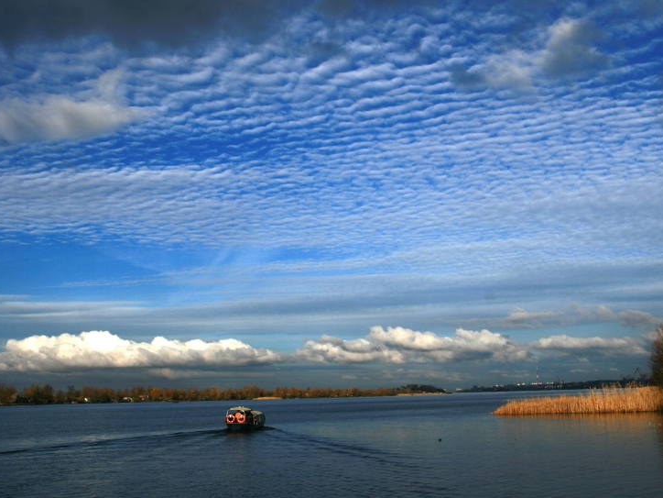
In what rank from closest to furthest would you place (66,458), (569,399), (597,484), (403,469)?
(597,484) < (403,469) < (66,458) < (569,399)

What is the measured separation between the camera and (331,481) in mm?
31908

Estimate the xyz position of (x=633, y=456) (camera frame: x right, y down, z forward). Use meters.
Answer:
(18.15, 12.44, 35.60)

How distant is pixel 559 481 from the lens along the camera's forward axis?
29095 mm

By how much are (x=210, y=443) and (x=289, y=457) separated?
47.5ft

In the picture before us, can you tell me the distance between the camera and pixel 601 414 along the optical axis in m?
65.4

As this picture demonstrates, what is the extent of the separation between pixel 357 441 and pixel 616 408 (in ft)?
102

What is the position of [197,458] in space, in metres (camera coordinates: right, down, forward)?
(-10.00, 15.55, 44.10)

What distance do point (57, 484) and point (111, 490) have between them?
162 inches

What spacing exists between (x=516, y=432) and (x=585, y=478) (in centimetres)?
2473

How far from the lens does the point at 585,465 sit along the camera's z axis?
110 feet

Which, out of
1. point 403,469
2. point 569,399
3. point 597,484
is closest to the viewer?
point 597,484

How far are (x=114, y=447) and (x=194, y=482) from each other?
24.4 metres

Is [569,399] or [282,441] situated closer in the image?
[282,441]

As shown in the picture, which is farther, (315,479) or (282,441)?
(282,441)

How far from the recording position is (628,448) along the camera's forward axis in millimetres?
38627

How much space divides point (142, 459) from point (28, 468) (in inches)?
300

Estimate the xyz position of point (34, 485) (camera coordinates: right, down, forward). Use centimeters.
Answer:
(-1619, 1287, 3225)

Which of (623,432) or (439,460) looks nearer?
(439,460)

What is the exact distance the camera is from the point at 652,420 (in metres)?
57.1

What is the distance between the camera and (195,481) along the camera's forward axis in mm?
33220

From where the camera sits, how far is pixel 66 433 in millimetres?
74752

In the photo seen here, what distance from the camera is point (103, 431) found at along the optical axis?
7813 centimetres
